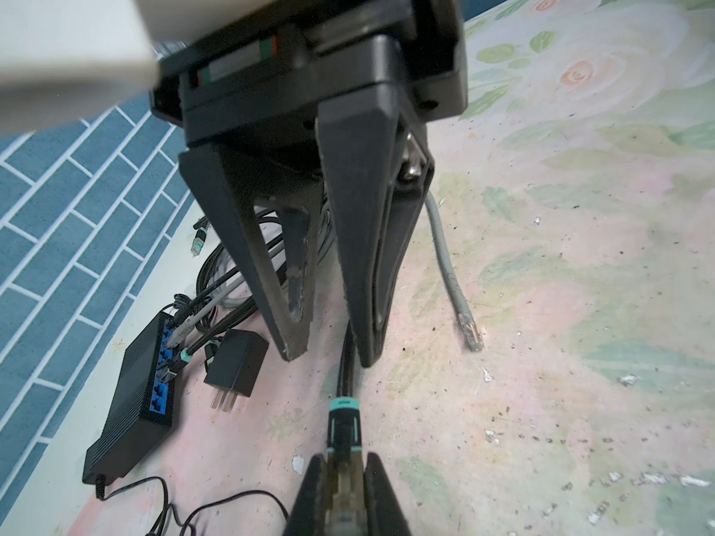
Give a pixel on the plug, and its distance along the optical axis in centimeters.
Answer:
(343, 487), 7.3 centimeters

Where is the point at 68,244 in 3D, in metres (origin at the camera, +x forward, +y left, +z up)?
(0.430, 0.432, 0.033)

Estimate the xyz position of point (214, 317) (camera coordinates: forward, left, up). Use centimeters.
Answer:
(33.2, 16.4, -5.4)

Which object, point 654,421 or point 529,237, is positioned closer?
point 654,421

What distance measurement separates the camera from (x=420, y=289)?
0.236m

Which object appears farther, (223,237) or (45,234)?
(45,234)

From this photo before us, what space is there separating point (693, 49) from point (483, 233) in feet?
0.641

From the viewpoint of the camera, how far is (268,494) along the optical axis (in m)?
0.195

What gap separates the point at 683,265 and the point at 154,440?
14.78 inches

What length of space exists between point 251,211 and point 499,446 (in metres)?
0.164

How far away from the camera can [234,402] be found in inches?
10.09

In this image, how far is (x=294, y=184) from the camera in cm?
12.8

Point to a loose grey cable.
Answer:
(448, 265)

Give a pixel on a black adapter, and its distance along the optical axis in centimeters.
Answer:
(234, 362), 24.6 centimeters

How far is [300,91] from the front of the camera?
8.1 cm

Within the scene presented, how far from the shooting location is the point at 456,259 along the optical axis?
23.6cm

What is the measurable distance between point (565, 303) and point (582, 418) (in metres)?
0.061

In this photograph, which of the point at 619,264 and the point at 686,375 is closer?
the point at 686,375

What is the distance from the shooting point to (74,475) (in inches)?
11.96

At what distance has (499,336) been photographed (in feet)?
0.623
